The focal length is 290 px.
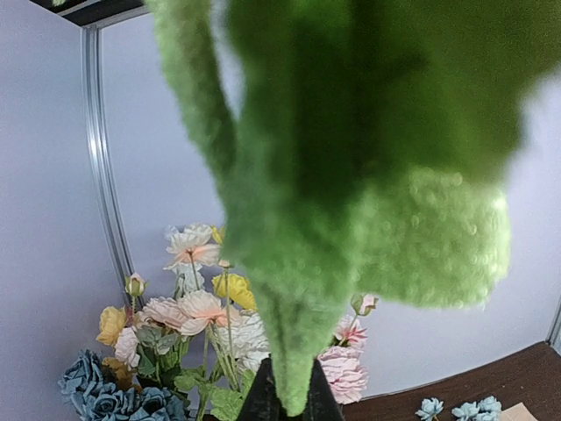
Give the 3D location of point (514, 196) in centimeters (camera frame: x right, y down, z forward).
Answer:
(53.2, -5.4, 55.5)

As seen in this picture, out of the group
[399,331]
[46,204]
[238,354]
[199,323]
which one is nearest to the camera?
[199,323]

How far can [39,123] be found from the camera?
313mm

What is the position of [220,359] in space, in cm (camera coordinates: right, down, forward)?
(-7.5, 15.3, 29.2)

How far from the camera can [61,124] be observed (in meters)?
0.370

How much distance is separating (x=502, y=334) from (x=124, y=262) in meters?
0.983

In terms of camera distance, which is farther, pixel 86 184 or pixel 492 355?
pixel 492 355

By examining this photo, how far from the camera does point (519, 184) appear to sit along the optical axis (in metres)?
0.549

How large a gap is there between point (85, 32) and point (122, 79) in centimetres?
13.7

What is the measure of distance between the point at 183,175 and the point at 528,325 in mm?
1015

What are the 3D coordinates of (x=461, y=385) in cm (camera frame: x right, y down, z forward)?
(47.1, 45.3, 62.0)

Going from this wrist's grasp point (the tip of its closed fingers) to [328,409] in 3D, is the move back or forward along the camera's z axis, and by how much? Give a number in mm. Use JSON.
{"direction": "back", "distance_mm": 33}

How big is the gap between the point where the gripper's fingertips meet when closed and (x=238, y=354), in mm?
244

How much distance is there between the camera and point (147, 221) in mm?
529

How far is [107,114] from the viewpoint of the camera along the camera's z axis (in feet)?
1.540

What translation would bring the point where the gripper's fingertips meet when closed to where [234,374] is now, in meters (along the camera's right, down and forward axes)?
(-0.058, 0.113, 0.186)

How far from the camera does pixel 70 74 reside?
380mm

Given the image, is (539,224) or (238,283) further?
(539,224)

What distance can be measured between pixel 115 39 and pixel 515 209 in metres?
0.947

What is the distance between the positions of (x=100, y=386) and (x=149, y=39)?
56.2 cm

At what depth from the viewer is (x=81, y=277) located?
1.316ft

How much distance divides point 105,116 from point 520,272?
102.9 cm

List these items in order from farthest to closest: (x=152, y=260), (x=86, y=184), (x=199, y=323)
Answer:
(x=152, y=260) > (x=86, y=184) > (x=199, y=323)

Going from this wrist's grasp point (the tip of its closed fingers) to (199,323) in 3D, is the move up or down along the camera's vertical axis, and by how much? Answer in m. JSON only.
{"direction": "down", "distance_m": 0.052}

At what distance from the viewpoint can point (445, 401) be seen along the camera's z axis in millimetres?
584

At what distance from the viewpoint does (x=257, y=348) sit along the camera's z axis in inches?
12.24

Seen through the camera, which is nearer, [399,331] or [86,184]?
[86,184]
